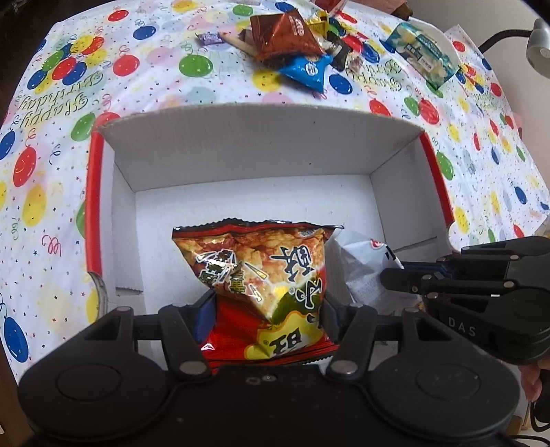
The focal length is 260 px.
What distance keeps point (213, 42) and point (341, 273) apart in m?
0.356

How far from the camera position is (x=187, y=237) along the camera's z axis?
0.125 m

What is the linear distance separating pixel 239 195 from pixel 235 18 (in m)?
0.340

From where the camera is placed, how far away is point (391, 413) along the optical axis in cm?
4.1

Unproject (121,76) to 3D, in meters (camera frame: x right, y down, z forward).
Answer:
(-0.198, -0.209, 0.252)

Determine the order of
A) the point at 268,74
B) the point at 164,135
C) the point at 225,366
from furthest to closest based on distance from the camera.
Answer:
the point at 268,74, the point at 164,135, the point at 225,366

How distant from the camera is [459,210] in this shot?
341mm

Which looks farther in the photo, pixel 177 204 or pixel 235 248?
pixel 177 204

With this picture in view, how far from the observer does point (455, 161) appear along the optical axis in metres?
0.363

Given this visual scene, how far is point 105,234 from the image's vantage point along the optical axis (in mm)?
133

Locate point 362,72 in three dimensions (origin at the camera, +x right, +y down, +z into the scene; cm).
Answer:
(15.8, -27.5, 35.5)

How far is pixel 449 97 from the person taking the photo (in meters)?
0.421

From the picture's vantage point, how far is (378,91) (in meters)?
0.351

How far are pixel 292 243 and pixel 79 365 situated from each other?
0.113 meters

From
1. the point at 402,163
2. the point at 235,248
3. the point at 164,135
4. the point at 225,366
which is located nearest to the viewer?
the point at 225,366

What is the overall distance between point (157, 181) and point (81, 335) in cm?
18.4

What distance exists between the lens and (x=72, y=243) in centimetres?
20.1

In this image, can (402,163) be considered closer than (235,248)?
No

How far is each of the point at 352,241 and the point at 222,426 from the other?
16.7cm

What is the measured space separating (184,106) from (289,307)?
13.8cm

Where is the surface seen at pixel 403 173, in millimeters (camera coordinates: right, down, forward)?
(140, -64, 240)

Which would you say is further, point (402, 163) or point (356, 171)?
point (356, 171)

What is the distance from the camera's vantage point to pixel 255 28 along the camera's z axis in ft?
0.847
